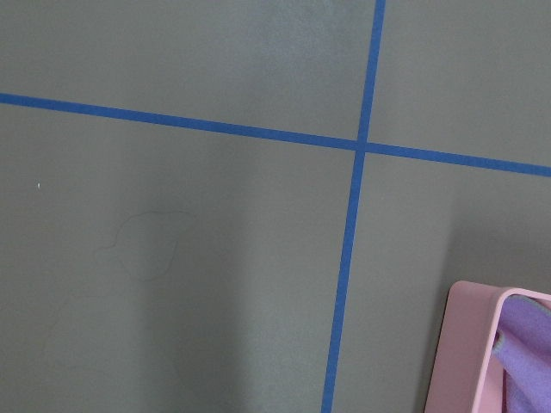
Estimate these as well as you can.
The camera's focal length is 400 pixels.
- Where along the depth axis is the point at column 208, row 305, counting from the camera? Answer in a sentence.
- I'd estimate 39.2 cm.
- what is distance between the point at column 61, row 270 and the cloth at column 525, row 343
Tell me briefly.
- 45.3 cm or so.
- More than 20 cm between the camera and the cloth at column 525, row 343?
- Yes.
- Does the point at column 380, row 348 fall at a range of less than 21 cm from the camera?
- No.
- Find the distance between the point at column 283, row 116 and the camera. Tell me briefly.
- Roughly 39.7 cm.
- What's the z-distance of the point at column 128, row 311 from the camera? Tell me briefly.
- Estimated at 39.1 cm.
